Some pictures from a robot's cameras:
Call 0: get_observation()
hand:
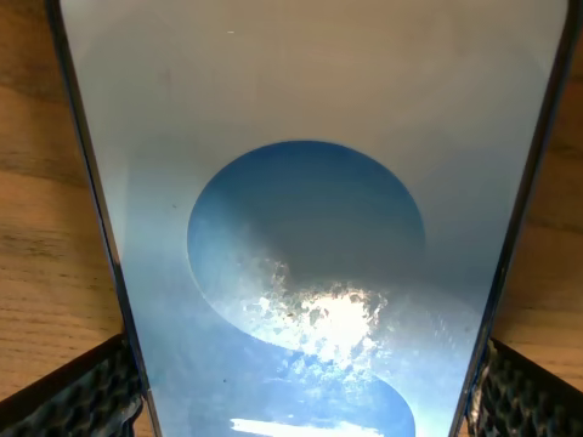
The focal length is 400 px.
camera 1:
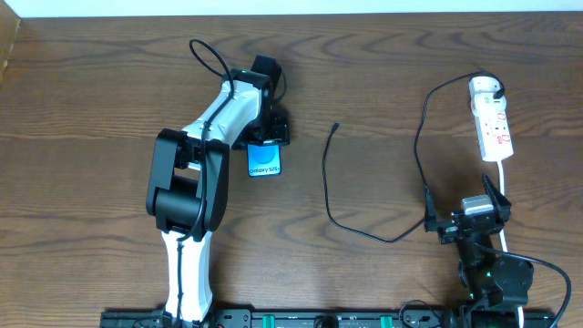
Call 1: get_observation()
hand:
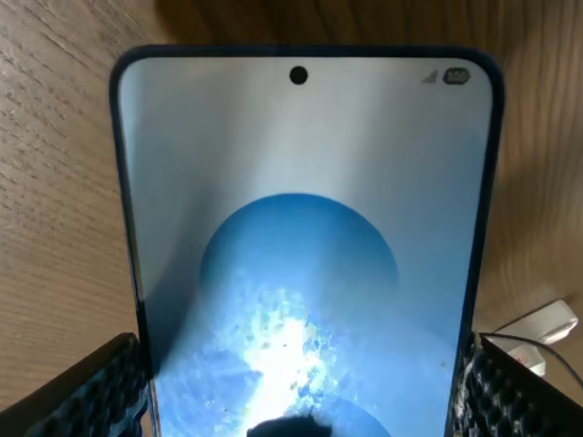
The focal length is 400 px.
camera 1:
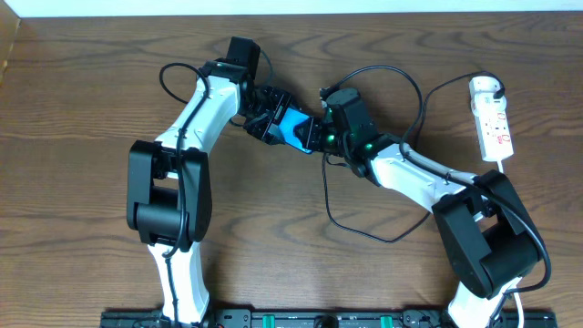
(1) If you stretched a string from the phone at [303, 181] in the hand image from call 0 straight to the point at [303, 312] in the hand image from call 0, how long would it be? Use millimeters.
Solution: 28 mm.
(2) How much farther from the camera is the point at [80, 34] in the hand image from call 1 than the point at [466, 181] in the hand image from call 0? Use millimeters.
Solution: 21 mm.
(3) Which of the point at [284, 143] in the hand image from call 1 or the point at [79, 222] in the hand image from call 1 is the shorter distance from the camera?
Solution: The point at [284, 143] in the hand image from call 1.
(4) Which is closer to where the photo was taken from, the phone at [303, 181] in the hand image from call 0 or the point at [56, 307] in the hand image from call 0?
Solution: The phone at [303, 181] in the hand image from call 0.
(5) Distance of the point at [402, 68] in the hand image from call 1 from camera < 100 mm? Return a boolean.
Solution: True
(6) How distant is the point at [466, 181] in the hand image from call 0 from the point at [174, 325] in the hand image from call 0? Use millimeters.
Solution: 64 mm.
